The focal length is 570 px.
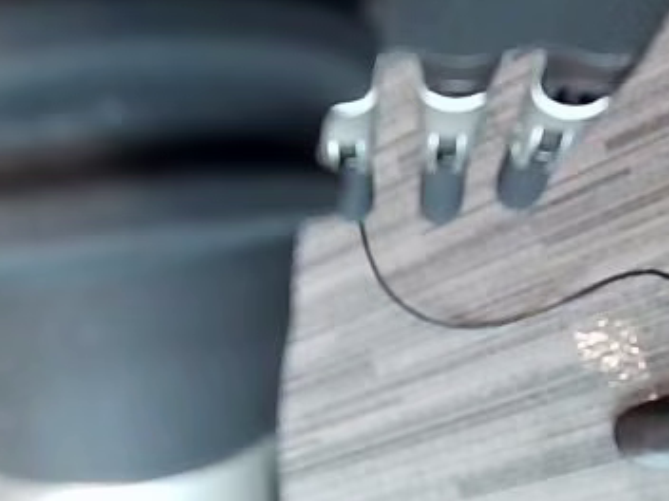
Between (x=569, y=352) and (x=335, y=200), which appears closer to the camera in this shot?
(x=335, y=200)

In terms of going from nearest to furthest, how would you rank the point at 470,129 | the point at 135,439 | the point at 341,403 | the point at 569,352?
the point at 135,439 → the point at 470,129 → the point at 569,352 → the point at 341,403

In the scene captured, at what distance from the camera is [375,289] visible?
637 millimetres

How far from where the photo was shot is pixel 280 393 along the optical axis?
0.253ft

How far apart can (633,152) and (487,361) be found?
23.2 cm

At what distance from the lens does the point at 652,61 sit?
0.553m

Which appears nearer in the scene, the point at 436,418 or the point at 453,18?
the point at 453,18

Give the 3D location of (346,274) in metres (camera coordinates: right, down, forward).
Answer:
(0.014, 0.028, 0.658)

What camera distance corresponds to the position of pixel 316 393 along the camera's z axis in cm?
64.1

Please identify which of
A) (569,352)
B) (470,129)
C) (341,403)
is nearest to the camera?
(470,129)

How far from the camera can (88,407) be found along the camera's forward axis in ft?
0.194

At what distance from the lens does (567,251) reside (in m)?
0.540

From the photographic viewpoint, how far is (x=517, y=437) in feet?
1.743

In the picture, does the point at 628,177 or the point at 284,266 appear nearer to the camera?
the point at 284,266

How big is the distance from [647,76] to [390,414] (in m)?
0.405

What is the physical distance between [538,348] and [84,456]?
525 mm

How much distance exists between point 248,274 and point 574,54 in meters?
0.057

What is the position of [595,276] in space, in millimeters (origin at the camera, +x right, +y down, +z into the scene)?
(240, 24, 523)

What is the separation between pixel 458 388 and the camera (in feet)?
1.840

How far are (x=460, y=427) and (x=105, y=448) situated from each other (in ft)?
1.784

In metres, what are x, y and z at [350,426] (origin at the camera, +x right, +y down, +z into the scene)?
(0.018, 0.195, 0.614)

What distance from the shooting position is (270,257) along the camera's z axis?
62mm
